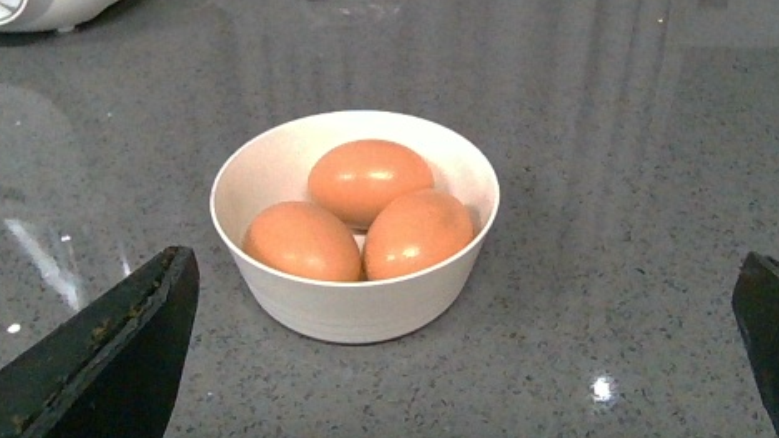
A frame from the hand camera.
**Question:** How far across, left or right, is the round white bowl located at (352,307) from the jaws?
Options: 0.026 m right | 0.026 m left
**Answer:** 0.026 m left

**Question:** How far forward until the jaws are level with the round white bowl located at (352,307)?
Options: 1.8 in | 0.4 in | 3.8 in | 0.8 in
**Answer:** 3.8 in

